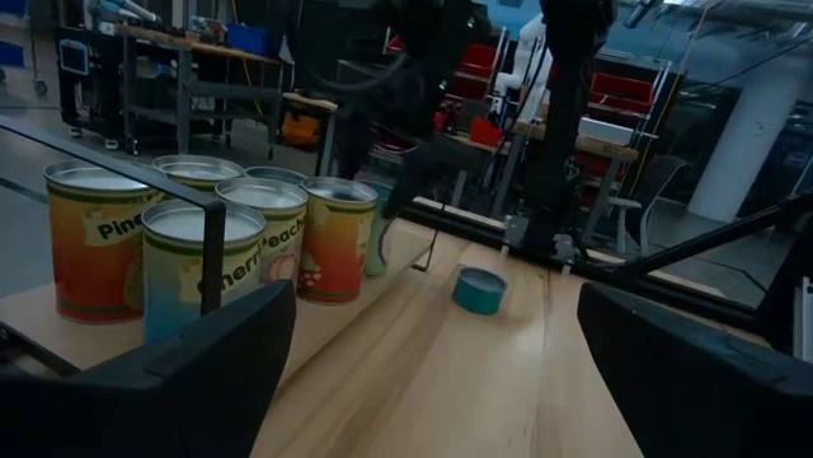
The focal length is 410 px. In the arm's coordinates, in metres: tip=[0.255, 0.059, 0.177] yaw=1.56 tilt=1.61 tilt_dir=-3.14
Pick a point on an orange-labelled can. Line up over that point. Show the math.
Orange-labelled can: at (99, 201)
Going straight down, the gripper lands: below the image
Error right in the image ≈ -0.200 m
Error up in the image ≈ 0.152 m
Image right, in the arm's axes = (cos(yaw), sin(yaw)) = (cos(1.56), sin(1.56)) = (0.011, 1.000)
Image up, in the arm's axes = (-sin(yaw), cos(yaw)) = (-1.000, 0.011)
Move = error right * image right + error up * image up = -0.200 * (0.011, 1.000) + 0.152 * (-1.000, 0.011) = (-0.154, -0.198) m
Goal = tip + move = (0.255, 0.059) + (-0.154, -0.198) = (0.101, -0.139) m
Distance to move = sqrt((-0.154)^2 + (-0.198)^2) = 0.251 m
Lined up already (within 0.02 m)? 0.251 >= 0.02, so no
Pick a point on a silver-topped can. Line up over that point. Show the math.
Silver-topped can: at (275, 197)
Going straight down, the gripper lands: below the image
Error right in the image ≈ -0.109 m
Error up in the image ≈ 0.216 m
Image right, in the arm's axes = (cos(yaw), sin(yaw)) = (cos(1.56), sin(1.56)) = (0.011, 1.000)
Image up, in the arm's axes = (-sin(yaw), cos(yaw)) = (-1.000, 0.011)
Move = error right * image right + error up * image up = -0.109 * (0.011, 1.000) + 0.216 * (-1.000, 0.011) = (-0.217, -0.107) m
Goal = tip + move = (0.255, 0.059) + (-0.217, -0.107) = (0.038, -0.048) m
Distance to move = sqrt((-0.217)^2 + (-0.107)^2) = 0.242 m
Lined up already (within 0.02 m)? 0.242 >= 0.02, so no
